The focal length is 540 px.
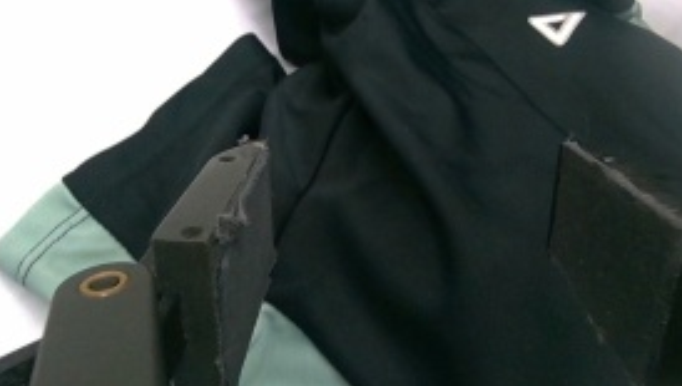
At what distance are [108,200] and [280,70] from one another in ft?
0.284

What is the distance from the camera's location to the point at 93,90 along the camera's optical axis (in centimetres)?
19.3

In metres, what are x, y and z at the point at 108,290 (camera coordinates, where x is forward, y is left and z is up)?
(0.069, 0.029, -0.012)

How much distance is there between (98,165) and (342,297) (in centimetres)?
8.8

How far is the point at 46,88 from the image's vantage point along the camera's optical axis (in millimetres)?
188

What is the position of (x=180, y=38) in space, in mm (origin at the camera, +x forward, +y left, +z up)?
(215, 64, 62)

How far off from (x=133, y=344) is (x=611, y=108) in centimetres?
20.1

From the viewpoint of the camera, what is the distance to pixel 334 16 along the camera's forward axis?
19.9cm

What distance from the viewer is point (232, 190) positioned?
0.086 meters

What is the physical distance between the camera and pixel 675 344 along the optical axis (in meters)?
0.070

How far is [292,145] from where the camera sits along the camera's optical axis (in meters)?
0.185

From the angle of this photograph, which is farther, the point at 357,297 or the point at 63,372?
the point at 357,297

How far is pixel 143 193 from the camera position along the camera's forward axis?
0.566 feet

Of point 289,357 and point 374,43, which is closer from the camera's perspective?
point 289,357

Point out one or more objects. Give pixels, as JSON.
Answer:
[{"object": "small white triangle logo", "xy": [556, 26]}]

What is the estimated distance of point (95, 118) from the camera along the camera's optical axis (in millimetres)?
189

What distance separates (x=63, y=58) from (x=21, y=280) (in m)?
0.083

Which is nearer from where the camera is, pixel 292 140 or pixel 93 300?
pixel 93 300
